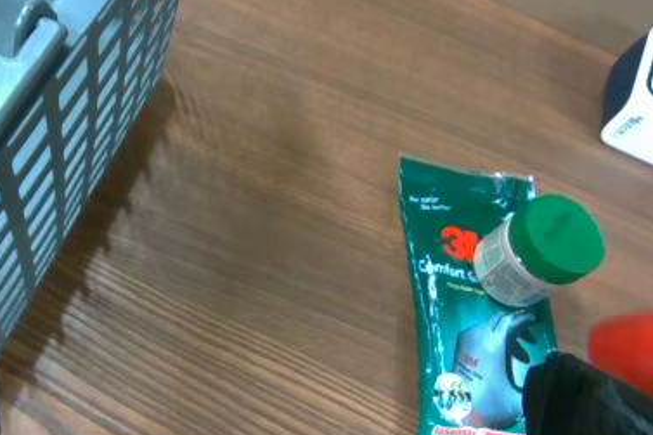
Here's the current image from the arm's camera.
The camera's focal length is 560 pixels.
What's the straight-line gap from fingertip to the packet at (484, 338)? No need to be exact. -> 404 mm
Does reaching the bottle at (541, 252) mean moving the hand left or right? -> right
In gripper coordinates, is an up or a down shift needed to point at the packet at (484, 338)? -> down
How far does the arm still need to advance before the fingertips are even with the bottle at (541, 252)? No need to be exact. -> 275 mm
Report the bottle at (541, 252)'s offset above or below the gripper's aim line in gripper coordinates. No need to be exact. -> down by 152 mm
